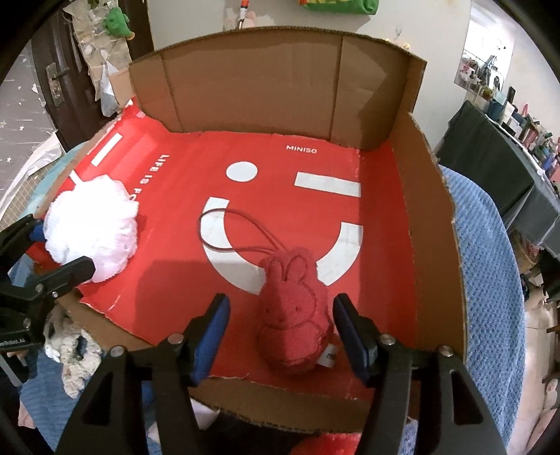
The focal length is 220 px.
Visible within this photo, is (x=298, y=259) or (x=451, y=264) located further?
(x=298, y=259)

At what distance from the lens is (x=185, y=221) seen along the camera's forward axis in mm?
173

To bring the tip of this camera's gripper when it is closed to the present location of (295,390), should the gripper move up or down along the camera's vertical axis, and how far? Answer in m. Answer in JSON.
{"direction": "down", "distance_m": 0.050}

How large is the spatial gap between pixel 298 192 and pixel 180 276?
4.93 inches

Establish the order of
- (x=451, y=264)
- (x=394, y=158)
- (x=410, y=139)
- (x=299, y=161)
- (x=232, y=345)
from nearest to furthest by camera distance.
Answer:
1. (x=451, y=264)
2. (x=232, y=345)
3. (x=410, y=139)
4. (x=394, y=158)
5. (x=299, y=161)

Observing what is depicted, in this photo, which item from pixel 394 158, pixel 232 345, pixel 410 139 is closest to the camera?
pixel 232 345

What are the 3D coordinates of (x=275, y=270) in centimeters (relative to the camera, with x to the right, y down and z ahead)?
(-0.3, 1.6, 12.4)

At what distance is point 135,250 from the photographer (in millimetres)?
156

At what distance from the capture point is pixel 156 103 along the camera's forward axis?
218 mm

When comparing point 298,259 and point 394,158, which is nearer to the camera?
point 298,259

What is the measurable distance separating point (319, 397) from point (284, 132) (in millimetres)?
264

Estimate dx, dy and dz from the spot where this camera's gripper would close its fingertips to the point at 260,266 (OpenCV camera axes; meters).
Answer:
(-0.016, -0.020, 0.023)

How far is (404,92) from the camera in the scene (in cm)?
14.9

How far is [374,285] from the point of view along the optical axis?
0.461ft

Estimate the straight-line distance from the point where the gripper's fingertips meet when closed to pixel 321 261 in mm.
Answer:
46

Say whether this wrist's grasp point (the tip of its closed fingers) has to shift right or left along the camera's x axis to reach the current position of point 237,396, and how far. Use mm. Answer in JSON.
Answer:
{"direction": "left", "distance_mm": 23}

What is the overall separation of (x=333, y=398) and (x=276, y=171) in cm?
20.0

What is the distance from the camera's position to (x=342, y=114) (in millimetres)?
197

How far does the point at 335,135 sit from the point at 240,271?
185 millimetres

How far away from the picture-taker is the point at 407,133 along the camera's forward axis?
15.0 centimetres

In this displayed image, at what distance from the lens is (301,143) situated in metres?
0.231

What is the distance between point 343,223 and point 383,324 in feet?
0.292

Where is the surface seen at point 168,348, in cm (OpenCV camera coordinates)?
(-4.2, 4.0, 6.5)

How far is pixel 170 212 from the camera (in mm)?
179

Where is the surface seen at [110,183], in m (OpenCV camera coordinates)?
(-0.140, -0.049, 0.130)

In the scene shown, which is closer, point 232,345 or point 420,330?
point 420,330

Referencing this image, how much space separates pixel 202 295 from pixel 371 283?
12.0cm
